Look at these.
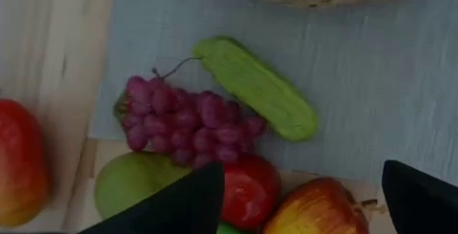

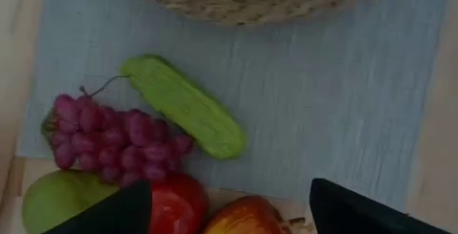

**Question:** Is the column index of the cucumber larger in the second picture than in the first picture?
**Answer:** no

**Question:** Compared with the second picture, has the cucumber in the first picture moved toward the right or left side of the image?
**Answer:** right

